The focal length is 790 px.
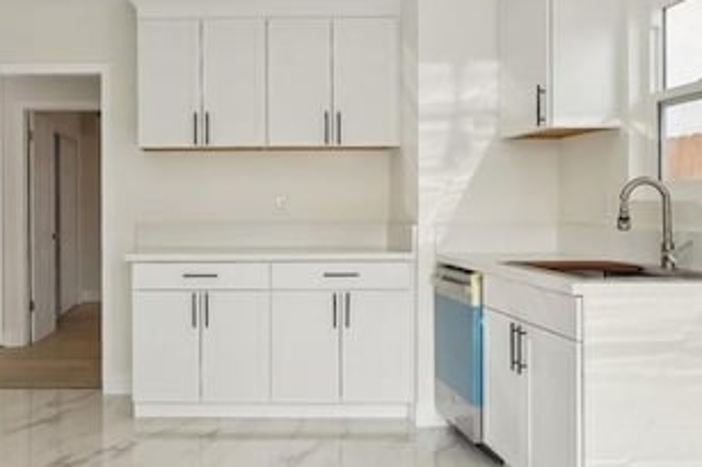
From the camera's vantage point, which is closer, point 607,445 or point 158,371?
point 607,445

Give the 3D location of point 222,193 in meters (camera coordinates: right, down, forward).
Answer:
(-0.79, -0.25, 4.83)

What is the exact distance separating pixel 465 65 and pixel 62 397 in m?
2.99

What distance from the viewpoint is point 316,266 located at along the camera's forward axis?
4246 millimetres

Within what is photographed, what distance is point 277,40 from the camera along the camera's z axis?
4505mm

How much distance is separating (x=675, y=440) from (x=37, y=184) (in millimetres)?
5468

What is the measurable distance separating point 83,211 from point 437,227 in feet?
17.9

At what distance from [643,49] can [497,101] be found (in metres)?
0.89

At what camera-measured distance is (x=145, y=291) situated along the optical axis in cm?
415

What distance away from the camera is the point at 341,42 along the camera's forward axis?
456 cm

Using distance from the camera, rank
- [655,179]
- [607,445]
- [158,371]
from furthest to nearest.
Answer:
1. [158,371]
2. [655,179]
3. [607,445]

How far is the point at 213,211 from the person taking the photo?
4824mm

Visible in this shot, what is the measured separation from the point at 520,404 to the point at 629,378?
0.55 metres

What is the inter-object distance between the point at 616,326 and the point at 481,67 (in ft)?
6.40

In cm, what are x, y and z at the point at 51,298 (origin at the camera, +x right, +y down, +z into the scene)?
(-276, 61, 701)

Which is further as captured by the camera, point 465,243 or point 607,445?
point 465,243

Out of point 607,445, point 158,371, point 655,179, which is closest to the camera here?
point 607,445

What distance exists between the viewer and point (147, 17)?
4383mm

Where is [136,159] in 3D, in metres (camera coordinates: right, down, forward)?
(-1.32, -0.46, 4.72)

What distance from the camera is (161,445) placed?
12.3 ft

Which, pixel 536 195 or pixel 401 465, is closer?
pixel 401 465

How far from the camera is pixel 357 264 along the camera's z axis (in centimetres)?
427

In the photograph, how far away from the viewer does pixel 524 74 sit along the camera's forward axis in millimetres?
4027
